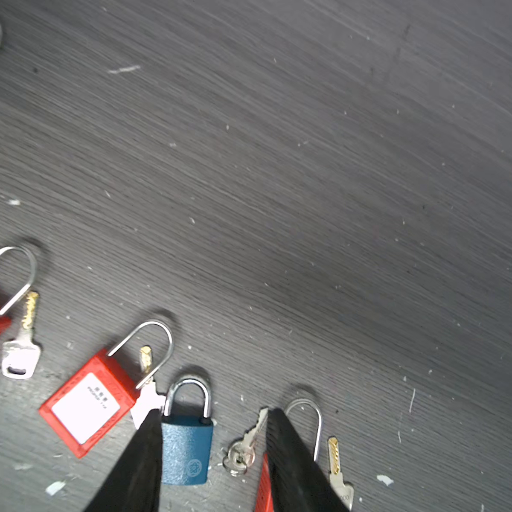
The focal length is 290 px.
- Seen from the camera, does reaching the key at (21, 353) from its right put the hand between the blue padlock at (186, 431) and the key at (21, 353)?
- yes
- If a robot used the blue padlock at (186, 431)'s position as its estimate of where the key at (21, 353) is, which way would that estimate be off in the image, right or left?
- right
